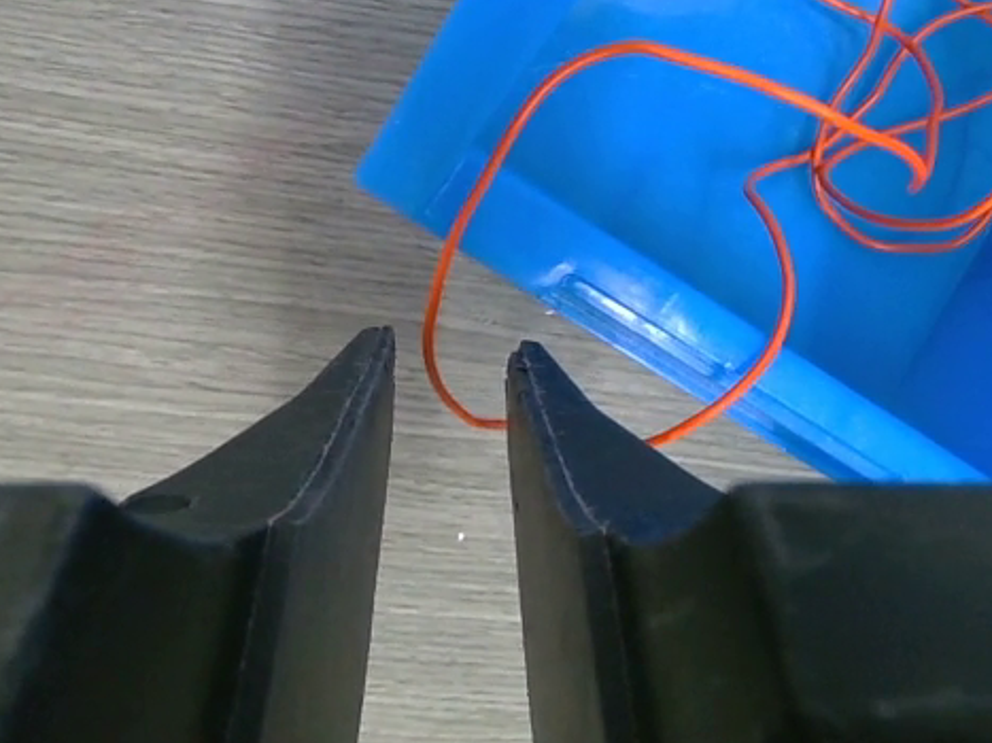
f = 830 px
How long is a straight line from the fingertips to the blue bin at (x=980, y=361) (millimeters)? 124 mm
